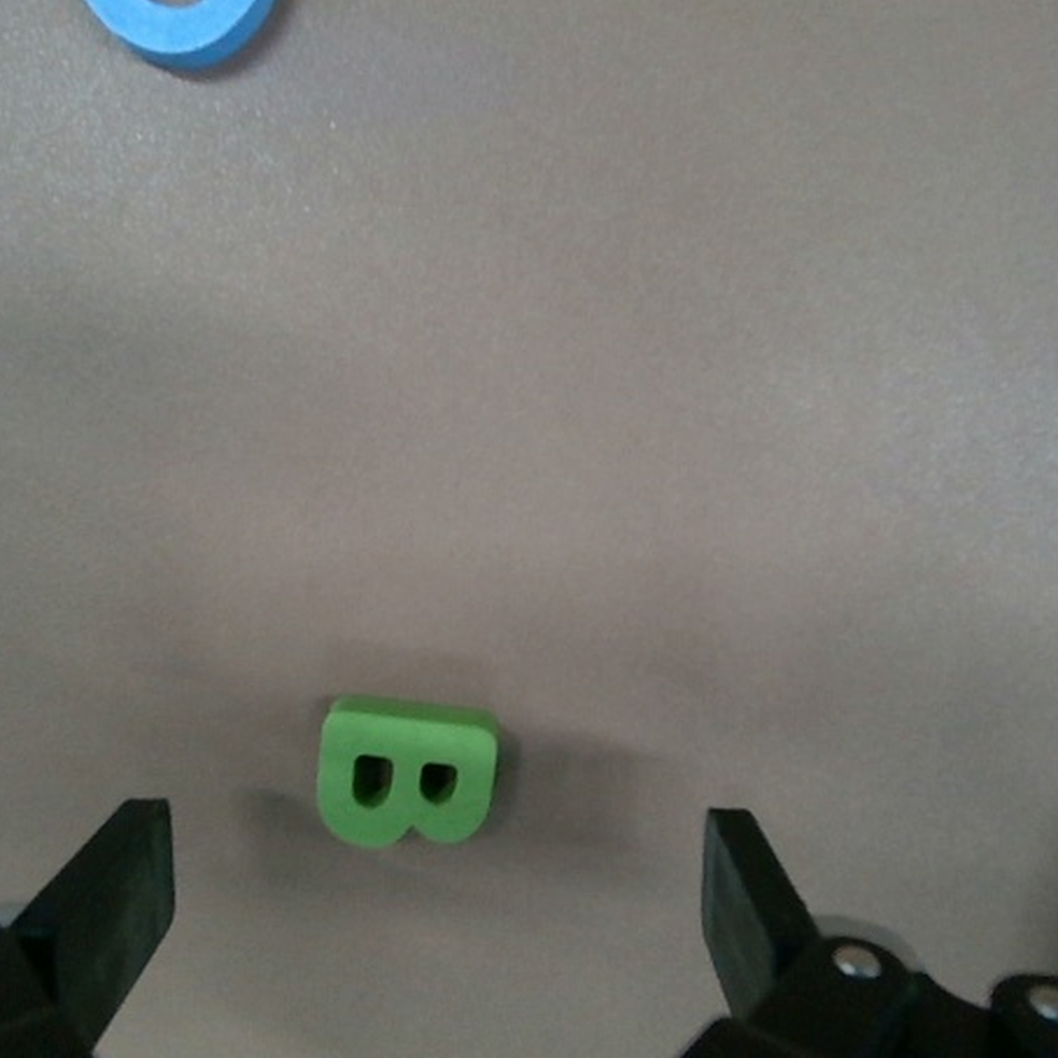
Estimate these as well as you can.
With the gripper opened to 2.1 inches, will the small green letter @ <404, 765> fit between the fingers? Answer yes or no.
yes
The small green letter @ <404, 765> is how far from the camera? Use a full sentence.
In this image, the depth of the small green letter @ <404, 765> is roughly 15 centimeters.
